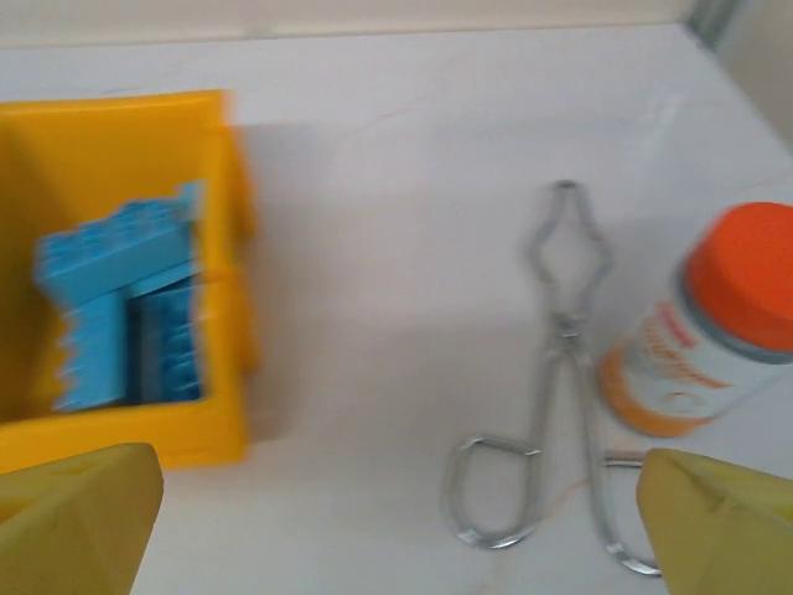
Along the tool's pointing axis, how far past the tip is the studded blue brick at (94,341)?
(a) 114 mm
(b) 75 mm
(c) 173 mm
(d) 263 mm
a
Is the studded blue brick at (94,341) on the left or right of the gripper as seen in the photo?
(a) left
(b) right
a
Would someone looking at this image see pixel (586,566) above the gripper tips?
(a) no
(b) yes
a
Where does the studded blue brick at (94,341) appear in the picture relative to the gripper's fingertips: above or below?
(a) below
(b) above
b
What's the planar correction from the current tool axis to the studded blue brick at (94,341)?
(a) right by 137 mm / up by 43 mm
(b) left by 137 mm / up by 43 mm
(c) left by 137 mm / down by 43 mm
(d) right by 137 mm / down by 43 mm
c
